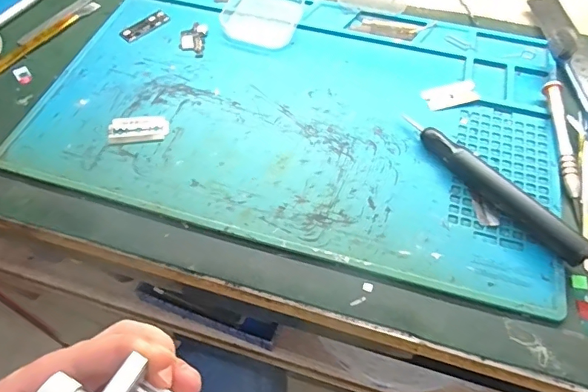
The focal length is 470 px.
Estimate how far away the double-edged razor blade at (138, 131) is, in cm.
34.8
